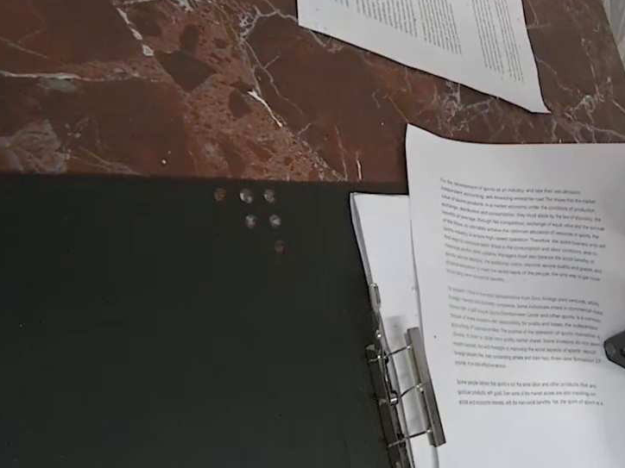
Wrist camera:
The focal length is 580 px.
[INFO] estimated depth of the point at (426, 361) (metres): 0.361
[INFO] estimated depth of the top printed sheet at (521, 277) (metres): 0.433
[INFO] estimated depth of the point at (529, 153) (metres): 0.451
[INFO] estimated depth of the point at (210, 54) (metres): 0.379
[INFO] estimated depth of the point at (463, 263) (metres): 0.433
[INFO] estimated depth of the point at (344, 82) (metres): 0.433
